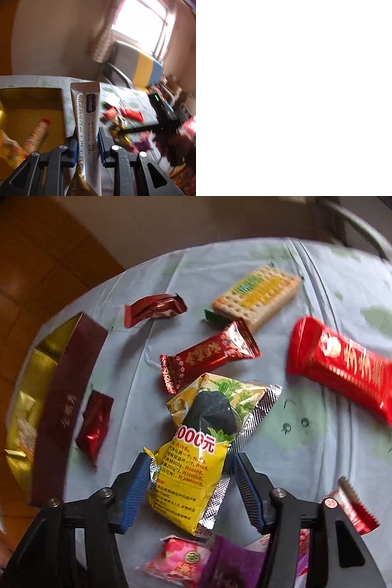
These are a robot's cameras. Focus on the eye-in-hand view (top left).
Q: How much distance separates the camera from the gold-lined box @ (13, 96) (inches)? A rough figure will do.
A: 9 in
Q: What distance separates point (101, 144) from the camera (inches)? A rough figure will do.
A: 3 in
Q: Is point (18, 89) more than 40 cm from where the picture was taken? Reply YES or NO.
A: NO
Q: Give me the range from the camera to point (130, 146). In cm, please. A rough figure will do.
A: 22 cm
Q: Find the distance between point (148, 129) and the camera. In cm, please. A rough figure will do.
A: 17 cm
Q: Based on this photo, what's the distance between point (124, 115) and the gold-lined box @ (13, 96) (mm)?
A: 434 mm
